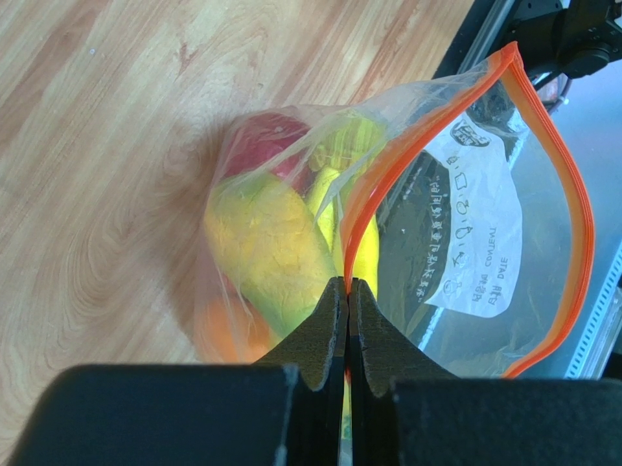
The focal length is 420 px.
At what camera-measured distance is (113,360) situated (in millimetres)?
332

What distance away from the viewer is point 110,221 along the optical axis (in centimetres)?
31.8

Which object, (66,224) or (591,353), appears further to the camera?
(591,353)

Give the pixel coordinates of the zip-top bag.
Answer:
[476, 204]

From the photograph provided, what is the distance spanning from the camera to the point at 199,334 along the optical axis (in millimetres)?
353

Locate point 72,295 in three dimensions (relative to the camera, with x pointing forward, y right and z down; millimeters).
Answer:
(314, -168, 44)

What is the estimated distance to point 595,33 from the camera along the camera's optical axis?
368mm

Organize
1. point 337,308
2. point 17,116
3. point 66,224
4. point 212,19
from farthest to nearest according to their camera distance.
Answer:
point 212,19
point 66,224
point 17,116
point 337,308

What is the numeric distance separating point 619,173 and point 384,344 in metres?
0.759

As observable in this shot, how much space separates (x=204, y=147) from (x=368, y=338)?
0.928 ft

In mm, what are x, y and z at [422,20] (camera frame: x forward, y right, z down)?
(422, 115, -218)

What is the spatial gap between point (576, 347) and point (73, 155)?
0.730 metres

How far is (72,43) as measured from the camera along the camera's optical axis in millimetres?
293

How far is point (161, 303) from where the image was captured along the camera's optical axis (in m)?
0.342

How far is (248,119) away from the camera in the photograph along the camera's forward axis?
34.0cm

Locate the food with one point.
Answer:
(266, 243)

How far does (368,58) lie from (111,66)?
0.221 m

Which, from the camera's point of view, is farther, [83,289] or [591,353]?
[591,353]

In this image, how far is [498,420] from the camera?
2.9 centimetres

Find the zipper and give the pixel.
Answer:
(581, 209)
